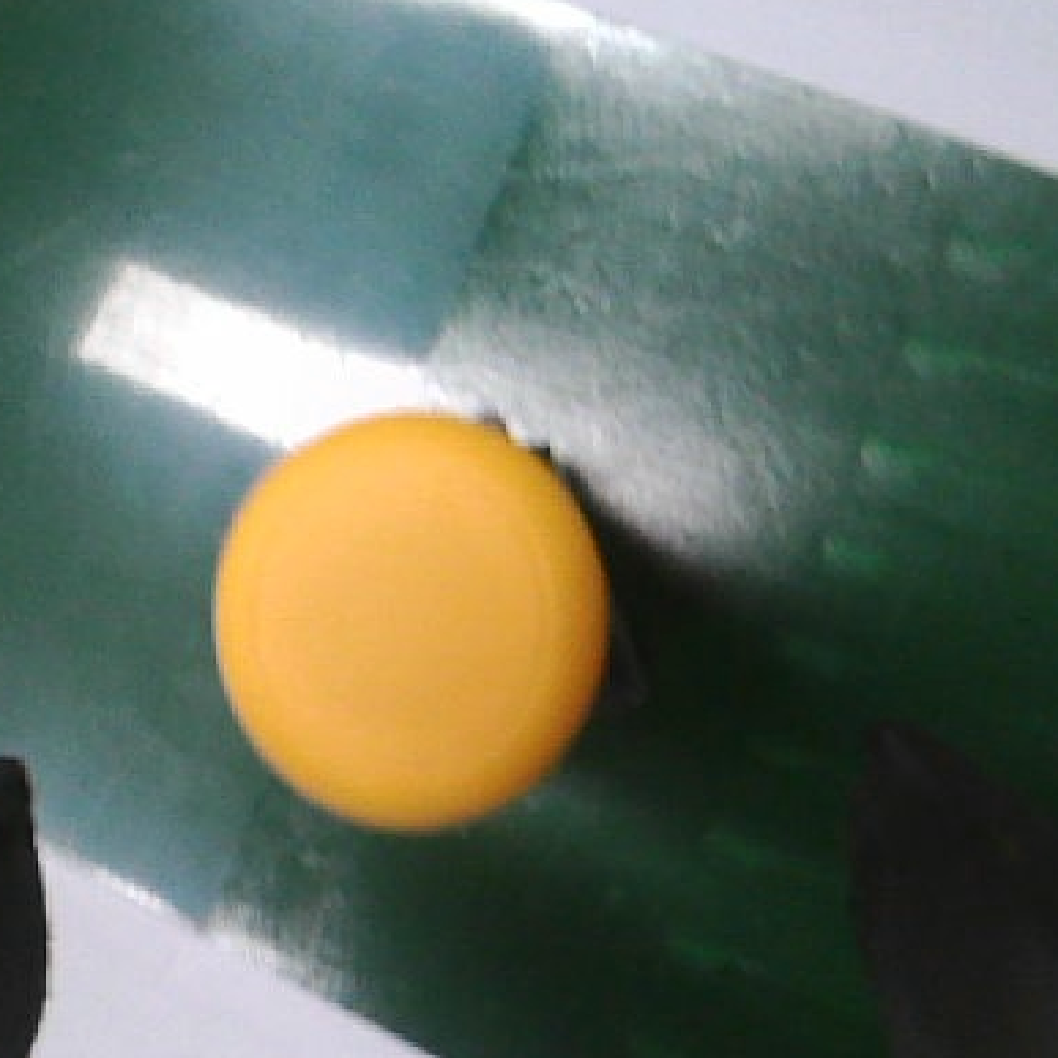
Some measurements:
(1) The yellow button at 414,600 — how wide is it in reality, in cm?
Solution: approx. 3.9 cm
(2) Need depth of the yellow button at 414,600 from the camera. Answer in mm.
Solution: approx. 127 mm
